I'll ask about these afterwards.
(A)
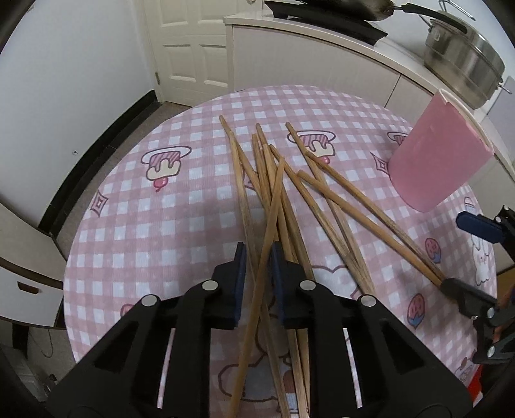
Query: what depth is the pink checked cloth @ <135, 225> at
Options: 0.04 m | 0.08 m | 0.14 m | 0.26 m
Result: 0.14 m
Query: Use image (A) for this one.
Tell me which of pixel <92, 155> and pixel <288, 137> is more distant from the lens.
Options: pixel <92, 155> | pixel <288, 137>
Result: pixel <92, 155>
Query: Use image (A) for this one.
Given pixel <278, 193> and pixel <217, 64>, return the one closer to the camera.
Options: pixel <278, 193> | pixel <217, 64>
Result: pixel <278, 193>
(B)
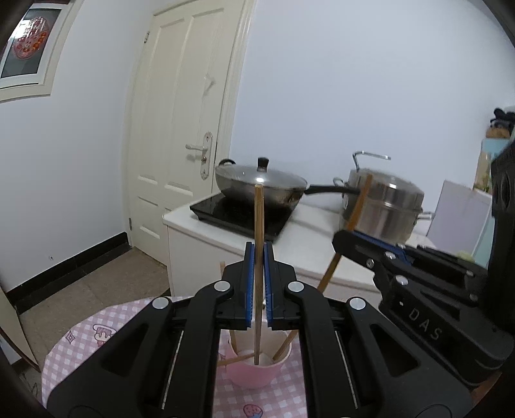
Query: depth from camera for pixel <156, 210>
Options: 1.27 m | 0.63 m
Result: 1.27 m
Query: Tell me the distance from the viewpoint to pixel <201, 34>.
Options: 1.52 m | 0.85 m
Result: 0.85 m
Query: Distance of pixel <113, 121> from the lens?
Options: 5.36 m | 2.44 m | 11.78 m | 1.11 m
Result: 1.11 m
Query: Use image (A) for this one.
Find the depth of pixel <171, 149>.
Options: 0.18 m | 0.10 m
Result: 0.18 m
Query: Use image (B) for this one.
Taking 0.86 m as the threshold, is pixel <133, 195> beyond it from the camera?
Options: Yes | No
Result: Yes
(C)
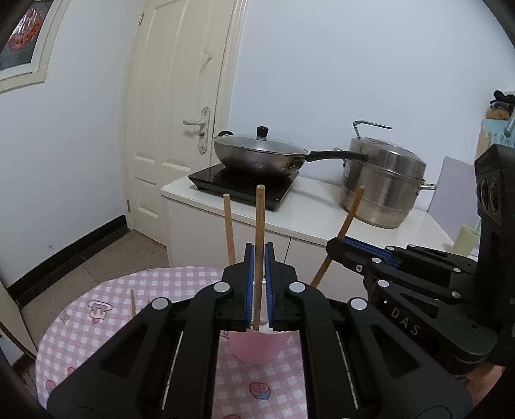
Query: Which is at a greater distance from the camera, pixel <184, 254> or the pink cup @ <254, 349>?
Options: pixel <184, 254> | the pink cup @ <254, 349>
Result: pixel <184, 254>
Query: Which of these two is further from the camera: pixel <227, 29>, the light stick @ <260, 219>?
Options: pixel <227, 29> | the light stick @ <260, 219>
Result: pixel <227, 29>
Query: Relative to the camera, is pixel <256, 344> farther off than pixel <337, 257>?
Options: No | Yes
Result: Yes
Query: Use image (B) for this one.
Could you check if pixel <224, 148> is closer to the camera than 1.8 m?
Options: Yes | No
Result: Yes
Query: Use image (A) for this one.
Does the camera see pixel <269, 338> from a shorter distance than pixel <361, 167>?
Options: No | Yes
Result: Yes
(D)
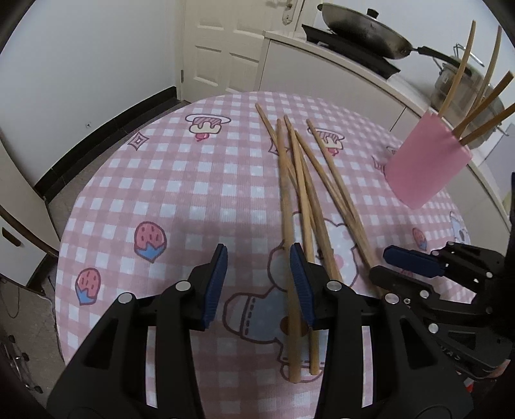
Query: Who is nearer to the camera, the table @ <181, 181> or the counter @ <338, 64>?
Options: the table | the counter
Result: the table
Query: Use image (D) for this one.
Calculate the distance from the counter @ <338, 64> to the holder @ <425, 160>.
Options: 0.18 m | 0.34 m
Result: 0.34 m
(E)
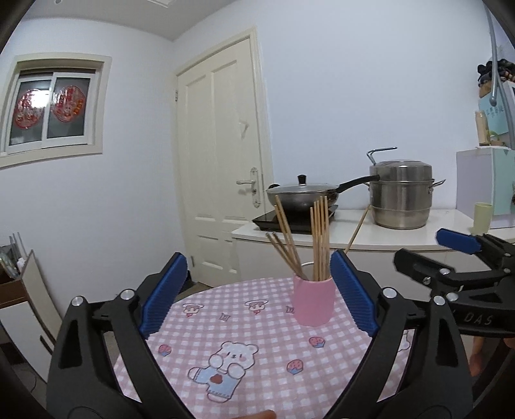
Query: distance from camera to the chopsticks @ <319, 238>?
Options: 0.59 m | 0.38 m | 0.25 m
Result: 0.38 m
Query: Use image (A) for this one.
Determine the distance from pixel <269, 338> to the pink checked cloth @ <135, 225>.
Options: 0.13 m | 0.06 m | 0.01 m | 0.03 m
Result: 0.13 m
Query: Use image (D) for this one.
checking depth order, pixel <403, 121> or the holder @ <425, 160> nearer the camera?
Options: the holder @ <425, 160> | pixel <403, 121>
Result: the holder @ <425, 160>
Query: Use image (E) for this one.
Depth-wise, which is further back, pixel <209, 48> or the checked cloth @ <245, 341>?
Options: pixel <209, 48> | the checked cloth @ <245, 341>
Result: pixel <209, 48>
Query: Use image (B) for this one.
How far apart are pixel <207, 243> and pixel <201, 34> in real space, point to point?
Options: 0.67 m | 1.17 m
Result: 1.17 m
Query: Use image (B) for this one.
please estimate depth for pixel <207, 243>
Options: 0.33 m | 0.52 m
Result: 0.52 m
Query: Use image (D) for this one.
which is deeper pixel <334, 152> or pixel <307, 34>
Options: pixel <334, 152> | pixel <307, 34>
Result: pixel <307, 34>
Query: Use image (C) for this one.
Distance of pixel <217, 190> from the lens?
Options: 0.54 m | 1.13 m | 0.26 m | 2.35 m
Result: 0.54 m
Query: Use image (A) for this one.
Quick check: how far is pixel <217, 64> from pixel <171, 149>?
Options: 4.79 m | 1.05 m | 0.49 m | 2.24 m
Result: 1.05 m
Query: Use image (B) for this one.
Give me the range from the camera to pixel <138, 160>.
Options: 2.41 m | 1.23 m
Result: 1.23 m
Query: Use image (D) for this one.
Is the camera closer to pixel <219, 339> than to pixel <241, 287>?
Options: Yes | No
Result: Yes
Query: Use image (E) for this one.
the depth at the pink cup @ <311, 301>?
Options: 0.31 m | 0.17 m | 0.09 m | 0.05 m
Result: 0.31 m
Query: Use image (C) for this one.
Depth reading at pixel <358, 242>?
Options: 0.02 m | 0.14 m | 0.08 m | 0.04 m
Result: 0.14 m
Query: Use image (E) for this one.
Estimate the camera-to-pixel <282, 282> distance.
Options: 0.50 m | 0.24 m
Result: 0.50 m
